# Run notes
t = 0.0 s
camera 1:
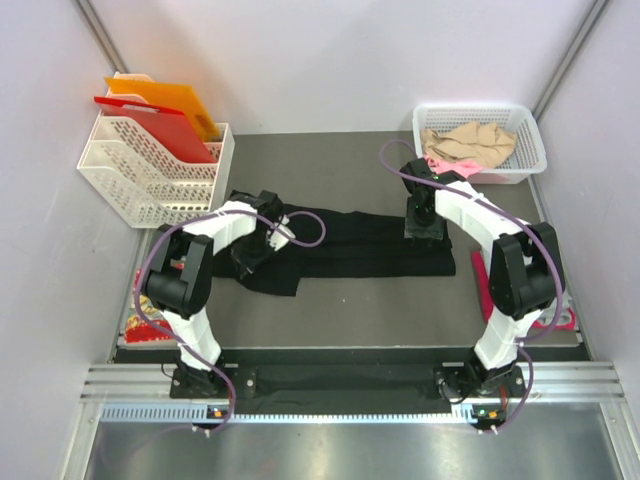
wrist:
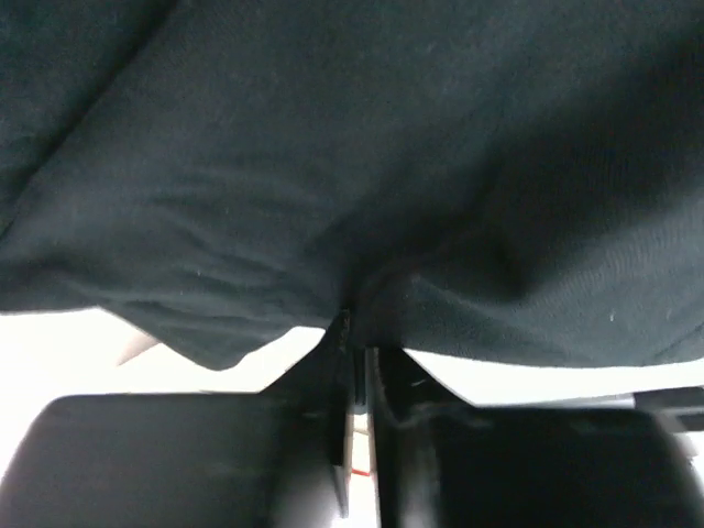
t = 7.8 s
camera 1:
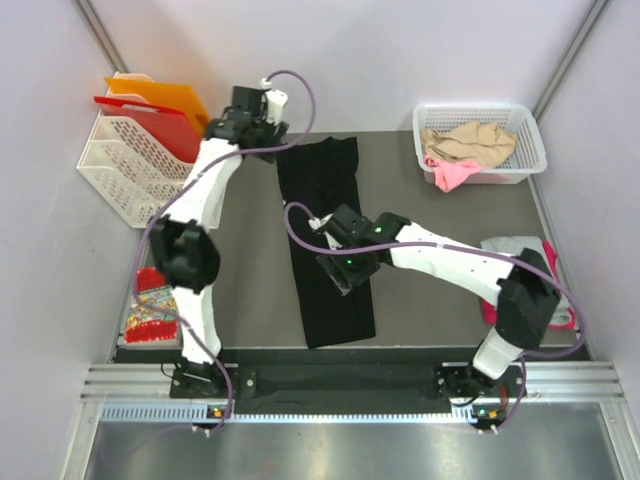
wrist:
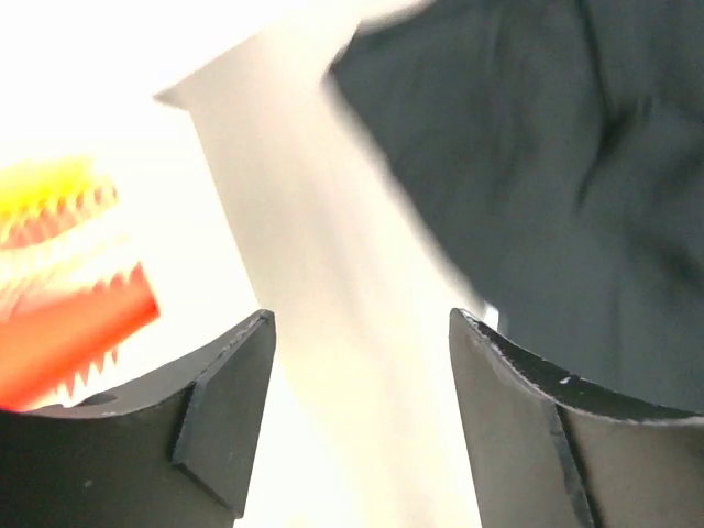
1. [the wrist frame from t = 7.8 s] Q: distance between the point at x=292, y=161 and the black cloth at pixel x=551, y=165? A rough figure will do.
0.20 m
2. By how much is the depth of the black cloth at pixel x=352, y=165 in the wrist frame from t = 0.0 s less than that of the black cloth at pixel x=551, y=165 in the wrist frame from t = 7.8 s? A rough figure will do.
0.19 m
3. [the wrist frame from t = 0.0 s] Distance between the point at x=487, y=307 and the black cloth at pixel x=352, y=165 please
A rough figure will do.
0.05 m
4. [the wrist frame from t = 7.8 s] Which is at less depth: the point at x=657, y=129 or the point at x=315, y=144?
the point at x=657, y=129
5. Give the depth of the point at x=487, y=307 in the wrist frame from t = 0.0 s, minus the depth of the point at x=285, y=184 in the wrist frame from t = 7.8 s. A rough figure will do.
-0.24 m
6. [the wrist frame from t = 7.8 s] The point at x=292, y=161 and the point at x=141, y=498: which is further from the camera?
the point at x=292, y=161
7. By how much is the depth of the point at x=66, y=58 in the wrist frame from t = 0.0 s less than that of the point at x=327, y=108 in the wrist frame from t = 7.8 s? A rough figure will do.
0.25 m
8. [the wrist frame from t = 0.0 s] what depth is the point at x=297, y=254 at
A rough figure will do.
0.13 m
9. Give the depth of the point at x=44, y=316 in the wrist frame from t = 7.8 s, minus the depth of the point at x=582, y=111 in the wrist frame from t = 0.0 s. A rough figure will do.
0.15 m
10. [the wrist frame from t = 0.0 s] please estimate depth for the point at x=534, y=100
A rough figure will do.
0.09 m
